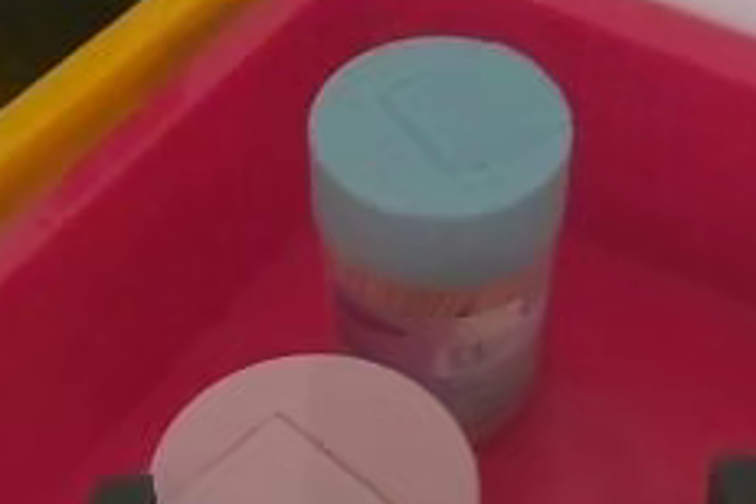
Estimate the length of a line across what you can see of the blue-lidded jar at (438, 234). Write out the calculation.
Physical size: about 4.4 cm
Endpoints: (319, 220), (553, 248)
Size in the image = sqrt((553 - 319)^2 + (248 - 220)^2) = 236 px
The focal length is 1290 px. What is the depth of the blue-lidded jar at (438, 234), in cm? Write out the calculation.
Depth = focal length * physical size / size in the image = 1290 * 4.4 / 236 = 24.1 cm
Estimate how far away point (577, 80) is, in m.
0.289
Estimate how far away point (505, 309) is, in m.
0.247
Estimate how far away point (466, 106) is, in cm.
24.0
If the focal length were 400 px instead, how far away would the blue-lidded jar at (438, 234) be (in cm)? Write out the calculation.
Depth = focal length * physical size / size in the image = 400 * 4.4 / 236 = 7.5 cm
